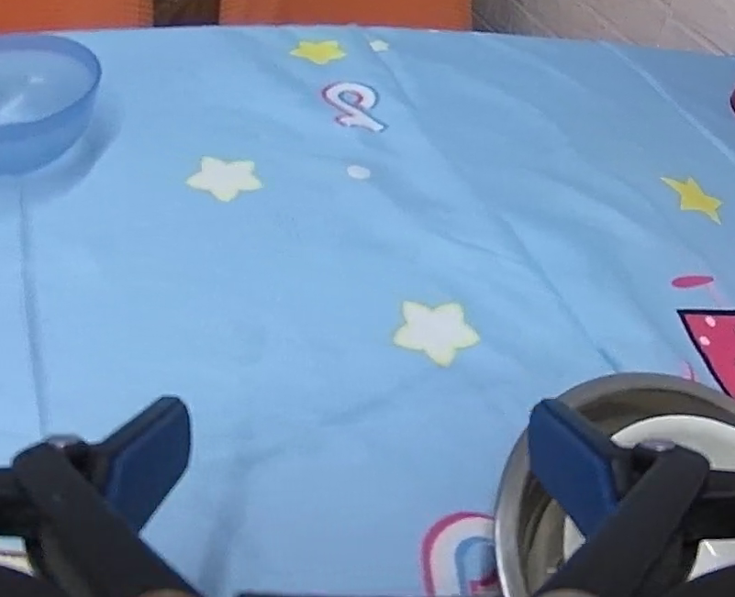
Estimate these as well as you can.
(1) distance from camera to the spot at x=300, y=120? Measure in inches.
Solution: Around 15.1 in
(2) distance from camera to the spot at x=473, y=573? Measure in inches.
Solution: Around 8.6 in
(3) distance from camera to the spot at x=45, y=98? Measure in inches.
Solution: Around 13.1 in
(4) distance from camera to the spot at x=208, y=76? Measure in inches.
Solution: Around 15.7 in
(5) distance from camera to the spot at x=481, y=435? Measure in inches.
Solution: Around 10.2 in
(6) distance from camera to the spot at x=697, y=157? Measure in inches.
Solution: Around 18.4 in
